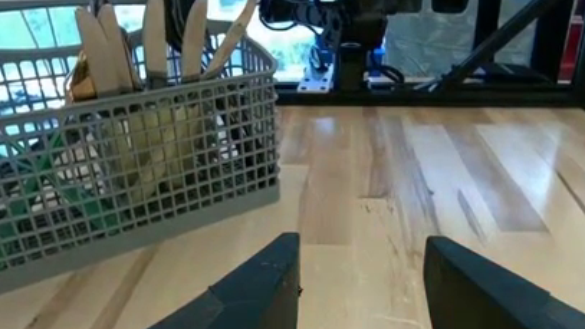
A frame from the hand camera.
Check: the surface at 579,213 nearer than 20 cm to camera?

No

In this image, which is closer: the surface at 393,5 or the surface at 42,283?

The surface at 42,283

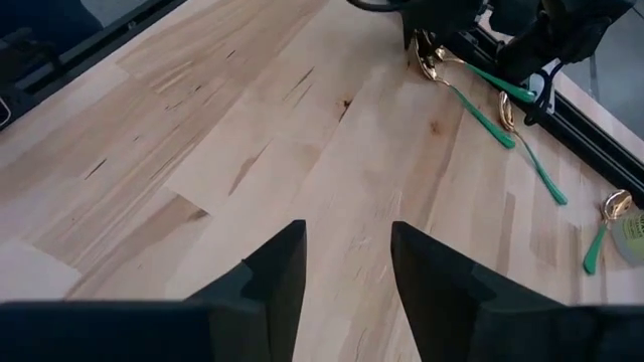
Check: the surface at 391,26 nearer than 21 cm to camera?

No

In this image, which is closer: the surface at 596,293 or the surface at 361,343?

The surface at 361,343

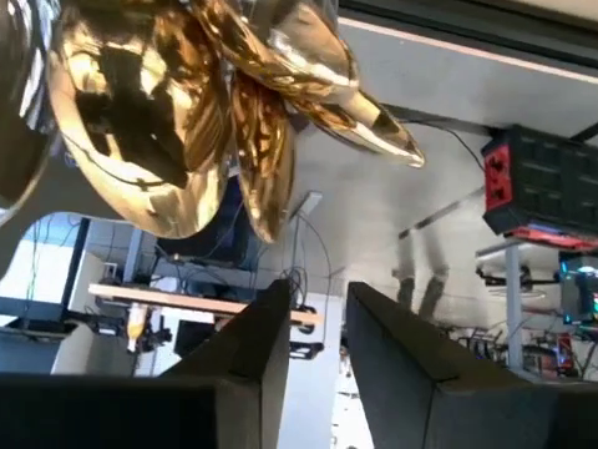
Check: the surface at 305,387 nearer than 1000 cm to camera?

Yes

In this image, which is closer: the surface at 388,175 or the surface at 583,116?

The surface at 583,116

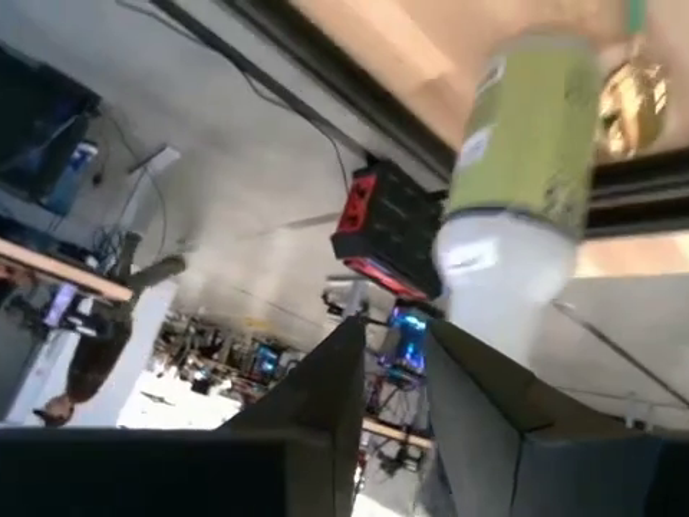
Check: the surface at 520,208 nearer than 8.5 cm to camera?

No

In this image, which is closer: the surface at 355,201 or the surface at 211,175?

The surface at 355,201

